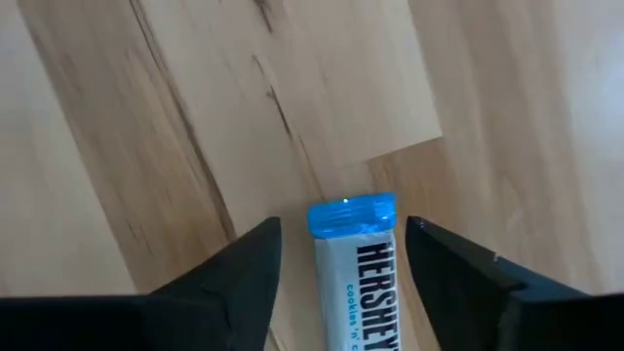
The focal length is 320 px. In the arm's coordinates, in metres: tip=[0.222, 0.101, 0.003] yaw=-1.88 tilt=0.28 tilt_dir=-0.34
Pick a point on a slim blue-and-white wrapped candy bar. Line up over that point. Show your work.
Slim blue-and-white wrapped candy bar: pixel (356, 268)
Where the gripper would land: (348, 226)
Gap right in the image ≈ 0.004 m
Gap up in the image ≈ -0.016 m
Image right, in the arm's axes = (cos(yaw), sin(yaw)) = (cos(-1.88), sin(-1.88)) = (-0.304, -0.953)
Image up, in the arm's axes = (-sin(yaw), cos(yaw)) = (0.953, -0.304)
Move = gap right · image right + gap up · image up = 0.004 · (-0.304, -0.953) + (-0.016) · (0.953, -0.304) = (-0.016, 0.001) m
Target = tip + move = (0.222, 0.101) + (-0.016, 0.001) = (0.206, 0.102) m
Distance to move = √((-0.016)² + 0.001²) = 0.016 m
Lined up already (within 0.02 m)? 0.016 < 0.02, so yes
